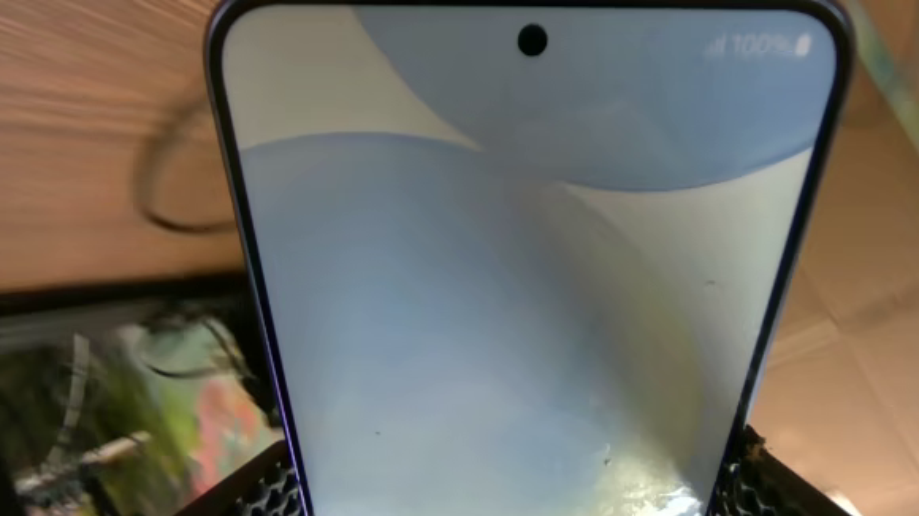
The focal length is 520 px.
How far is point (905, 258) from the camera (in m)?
0.81
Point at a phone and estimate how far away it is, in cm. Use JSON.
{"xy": [525, 173], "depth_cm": 6.3}
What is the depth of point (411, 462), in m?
0.08
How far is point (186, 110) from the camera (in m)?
0.26
